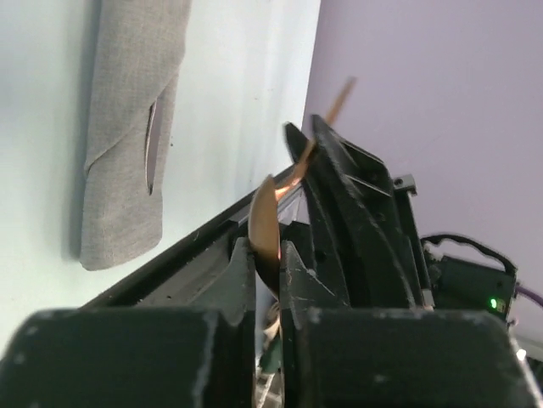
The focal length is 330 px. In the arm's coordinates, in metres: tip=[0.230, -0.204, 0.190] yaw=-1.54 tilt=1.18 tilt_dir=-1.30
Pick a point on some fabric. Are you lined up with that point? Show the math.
Fabric: pixel (140, 48)
Going straight down, the gripper lands at: (2, 167)
Error right in the picture ≈ 0.113 m
Error up in the picture ≈ 0.047 m
Picture right, in the arm's axes = (cos(yaw), sin(yaw)) = (cos(-1.54), sin(-1.54)) = (0.031, -1.000)
Picture up, in the arm's axes = (-sin(yaw), cos(yaw)) = (1.000, 0.031)
Move = error right × picture right + error up × picture up = 0.113 × (0.031, -1.000) + 0.047 × (1.000, 0.031) = (0.051, -0.112) m
Goal = tip + move = (0.230, -0.204) + (0.051, -0.112) = (0.281, -0.316) m
Distance to move = √(0.051² + (-0.112)²) = 0.123 m
Lined up (within 0.02 m)? 0.123 ≥ 0.02, so no
